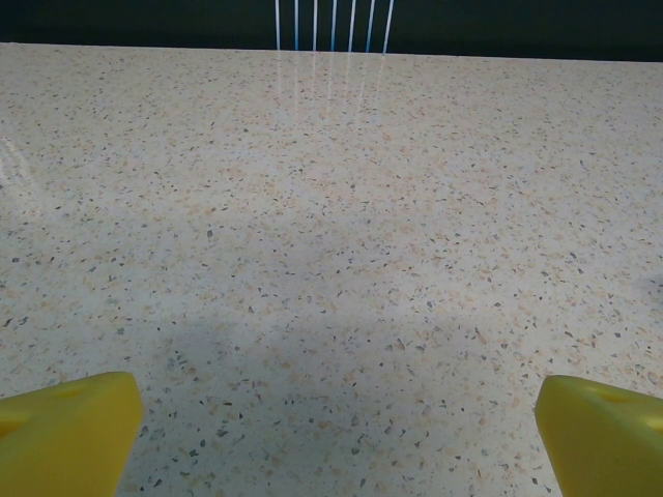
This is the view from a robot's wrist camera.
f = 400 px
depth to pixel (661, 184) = 11 inches
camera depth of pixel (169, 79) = 14 inches
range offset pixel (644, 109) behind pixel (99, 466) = 11 inches
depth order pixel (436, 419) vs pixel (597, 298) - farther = Pixel (597, 298)
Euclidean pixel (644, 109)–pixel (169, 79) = 17 inches
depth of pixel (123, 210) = 9 inches
